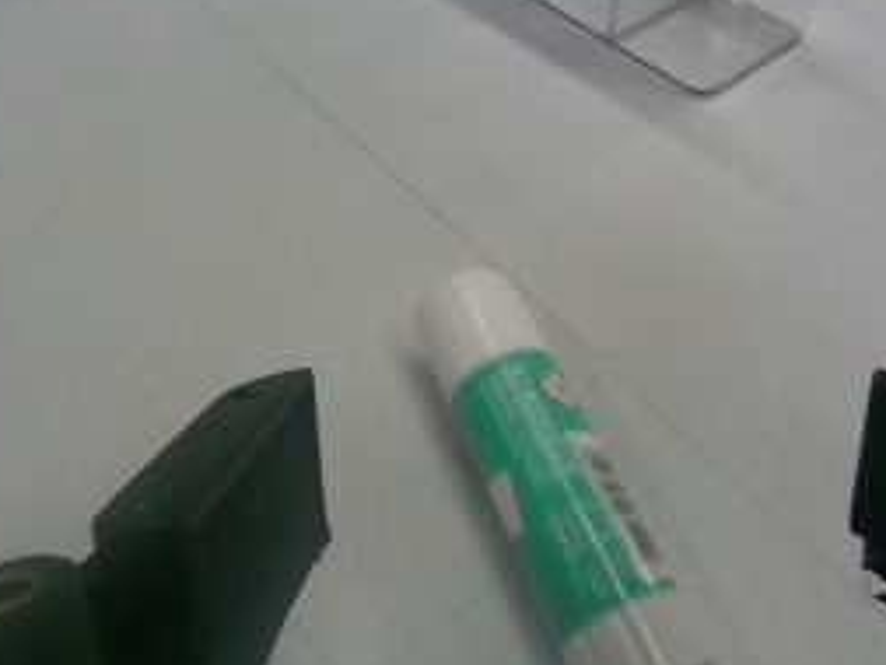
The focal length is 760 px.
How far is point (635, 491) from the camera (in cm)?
17.2
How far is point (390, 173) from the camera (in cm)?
22.9
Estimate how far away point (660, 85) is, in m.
0.25
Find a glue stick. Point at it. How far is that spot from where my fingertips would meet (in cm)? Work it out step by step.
Where the fingertips would meet: at (580, 418), depth: about 11.2 cm
Glue stick: at (562, 488), depth: about 14.4 cm
Forward = object depth - fingertip depth = 14.4 - 11.2 = 3.2 cm
Right of the fingertips: about -0.1 cm
Down from the fingertips: about 1.5 cm
Total distance = sqrt(forward^2 + right^2 + down^2) = sqrt(3.2^2 + (-0.1)^2 + 1.5^2) = 3.5 cm
